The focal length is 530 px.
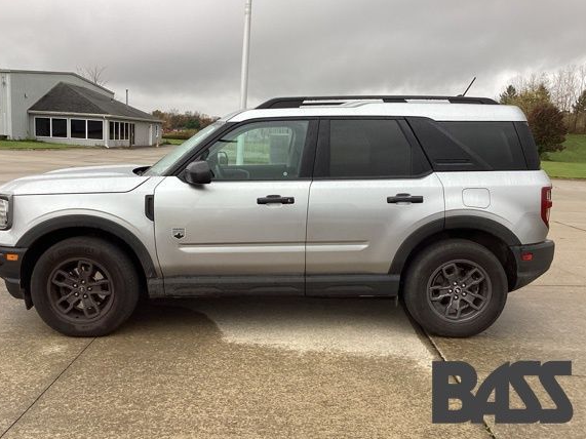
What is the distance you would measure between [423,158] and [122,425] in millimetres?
3027

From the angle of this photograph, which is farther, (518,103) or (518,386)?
(518,103)

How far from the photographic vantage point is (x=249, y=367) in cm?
381

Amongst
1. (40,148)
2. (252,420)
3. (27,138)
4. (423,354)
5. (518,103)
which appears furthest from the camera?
(518,103)

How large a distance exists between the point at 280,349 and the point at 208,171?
1497mm

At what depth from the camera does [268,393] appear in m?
3.43

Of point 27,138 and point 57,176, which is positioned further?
point 27,138

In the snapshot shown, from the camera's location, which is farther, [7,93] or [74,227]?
[7,93]

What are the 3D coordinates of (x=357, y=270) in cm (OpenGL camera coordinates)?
(53, -42, -441)

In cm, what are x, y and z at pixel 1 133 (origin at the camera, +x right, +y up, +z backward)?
(-2198, 646, -3972)

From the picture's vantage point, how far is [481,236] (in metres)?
4.54

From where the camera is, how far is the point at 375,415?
318cm

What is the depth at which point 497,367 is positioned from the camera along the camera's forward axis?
12.9 feet

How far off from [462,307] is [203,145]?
8.33 ft

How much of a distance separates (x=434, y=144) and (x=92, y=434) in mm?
3317

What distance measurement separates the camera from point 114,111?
151ft

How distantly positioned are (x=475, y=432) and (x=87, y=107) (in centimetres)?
4439

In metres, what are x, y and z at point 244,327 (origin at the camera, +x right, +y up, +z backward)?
(-0.42, -0.94, -4.61)

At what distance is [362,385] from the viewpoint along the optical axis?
3.57m

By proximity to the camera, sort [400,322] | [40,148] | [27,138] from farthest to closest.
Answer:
[27,138] → [40,148] → [400,322]

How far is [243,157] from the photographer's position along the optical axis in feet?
14.7

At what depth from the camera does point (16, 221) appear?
4.12 metres

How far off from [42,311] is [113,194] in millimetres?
1112
